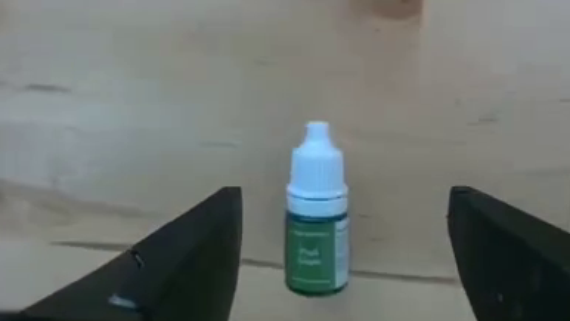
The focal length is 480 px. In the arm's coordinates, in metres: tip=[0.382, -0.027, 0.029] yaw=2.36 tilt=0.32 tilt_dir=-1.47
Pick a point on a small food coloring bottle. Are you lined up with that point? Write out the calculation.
Small food coloring bottle: at (319, 230)
Spot straight below the gripper: (375, 174)
Gap right in the image ~ -0.013 m
Gap up in the image ~ -0.012 m
Image right, in the arm's axes = (cos(yaw), sin(yaw)) = (cos(2.36), sin(2.36)) = (-0.710, 0.704)
Image up, in the arm's axes = (-sin(yaw), cos(yaw)) = (-0.704, -0.710)
Move = gap right * image right + gap up * image up = -0.013 * (-0.710, 0.704) + (-0.012) * (-0.704, -0.710) = (0.018, -0.001) m
Target = tip + move = (0.382, -0.027) + (0.018, -0.001) = (0.400, -0.028) m
Length of the move = sqrt(0.018**2 + (-0.001)**2) = 0.018 m
Lined up (within 0.02 m)? 0.018 < 0.02, so yes
